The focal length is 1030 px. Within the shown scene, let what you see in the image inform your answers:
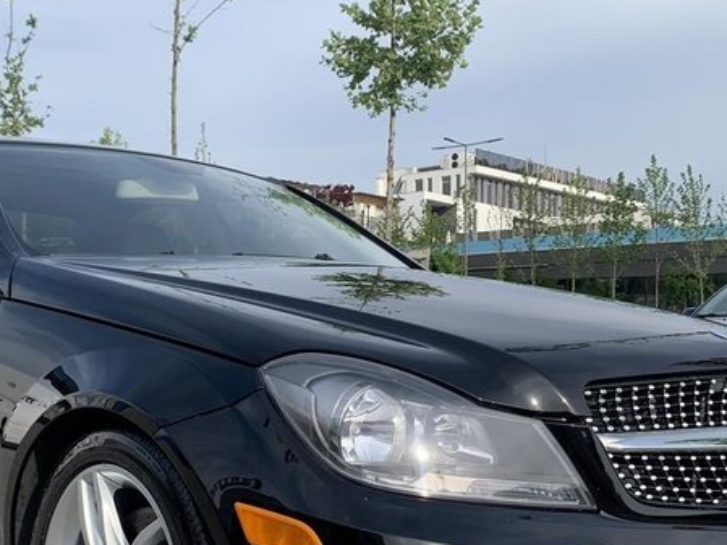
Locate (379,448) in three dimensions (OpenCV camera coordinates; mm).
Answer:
(29, 314, 1831)

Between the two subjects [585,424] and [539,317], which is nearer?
[585,424]

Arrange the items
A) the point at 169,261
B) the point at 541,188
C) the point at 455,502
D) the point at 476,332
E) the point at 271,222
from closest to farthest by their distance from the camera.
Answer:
the point at 455,502 < the point at 476,332 < the point at 169,261 < the point at 271,222 < the point at 541,188

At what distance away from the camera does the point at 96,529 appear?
7.23 ft

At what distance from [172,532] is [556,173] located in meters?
51.1

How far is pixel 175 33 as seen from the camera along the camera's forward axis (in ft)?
38.7

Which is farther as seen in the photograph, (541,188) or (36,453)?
(541,188)

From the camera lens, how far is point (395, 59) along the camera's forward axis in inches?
513

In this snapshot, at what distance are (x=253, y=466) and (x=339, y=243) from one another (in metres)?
1.96

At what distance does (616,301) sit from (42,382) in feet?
5.31

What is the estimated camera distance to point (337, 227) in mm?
4018

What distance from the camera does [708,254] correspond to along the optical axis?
32166 mm

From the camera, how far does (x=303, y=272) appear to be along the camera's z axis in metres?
2.82

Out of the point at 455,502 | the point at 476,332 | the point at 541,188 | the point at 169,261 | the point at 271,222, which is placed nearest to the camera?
the point at 455,502

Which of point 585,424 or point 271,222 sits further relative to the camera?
point 271,222

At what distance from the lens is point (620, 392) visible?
200 cm

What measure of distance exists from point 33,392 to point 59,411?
0.13 m

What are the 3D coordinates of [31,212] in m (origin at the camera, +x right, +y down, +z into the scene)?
(-0.98, -0.18, 3.00)

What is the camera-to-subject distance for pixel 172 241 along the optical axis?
3.19m

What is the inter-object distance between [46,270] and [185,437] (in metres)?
0.85

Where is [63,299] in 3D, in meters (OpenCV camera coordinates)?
(-0.72, 0.07, 2.45)

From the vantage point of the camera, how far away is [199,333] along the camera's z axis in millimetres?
2103

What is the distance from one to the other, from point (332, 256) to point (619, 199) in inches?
1258
